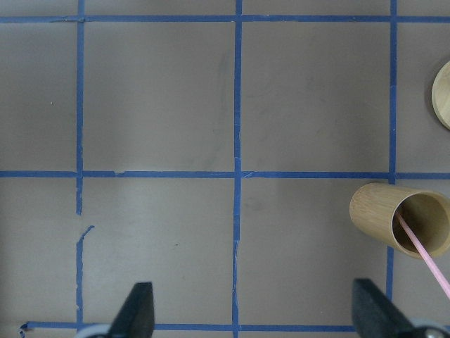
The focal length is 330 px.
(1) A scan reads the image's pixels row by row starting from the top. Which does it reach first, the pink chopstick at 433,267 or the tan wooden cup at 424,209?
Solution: the tan wooden cup
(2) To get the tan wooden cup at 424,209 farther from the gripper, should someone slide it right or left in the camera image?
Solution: right
